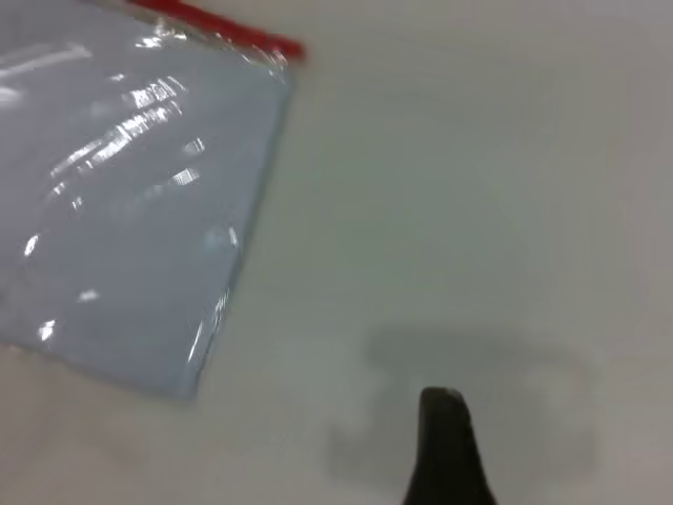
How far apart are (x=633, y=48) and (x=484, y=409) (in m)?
0.262

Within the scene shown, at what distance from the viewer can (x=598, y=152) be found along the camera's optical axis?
1.391 feet

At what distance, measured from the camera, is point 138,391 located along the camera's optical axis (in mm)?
401

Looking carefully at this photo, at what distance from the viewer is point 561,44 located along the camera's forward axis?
17.15 inches

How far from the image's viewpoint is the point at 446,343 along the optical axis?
405 mm

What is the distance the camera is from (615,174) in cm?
42.1

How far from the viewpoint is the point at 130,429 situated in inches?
15.63

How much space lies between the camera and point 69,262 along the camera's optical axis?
414 mm

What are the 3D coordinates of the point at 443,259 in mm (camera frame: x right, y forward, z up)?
(73, 413, -1)

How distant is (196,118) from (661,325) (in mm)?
328

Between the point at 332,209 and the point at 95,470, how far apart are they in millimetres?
218

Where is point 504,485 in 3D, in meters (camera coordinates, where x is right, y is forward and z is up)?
(0.105, 0.391, -0.138)

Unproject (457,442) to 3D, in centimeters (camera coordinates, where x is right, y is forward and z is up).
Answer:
(2.0, 10.3, -3.0)

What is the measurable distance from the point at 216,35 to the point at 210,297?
7.05 inches

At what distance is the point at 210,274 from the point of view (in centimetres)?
41.2

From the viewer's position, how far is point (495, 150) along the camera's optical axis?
42.4 centimetres

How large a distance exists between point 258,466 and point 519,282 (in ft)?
0.658

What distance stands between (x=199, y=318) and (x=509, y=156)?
22.8 centimetres
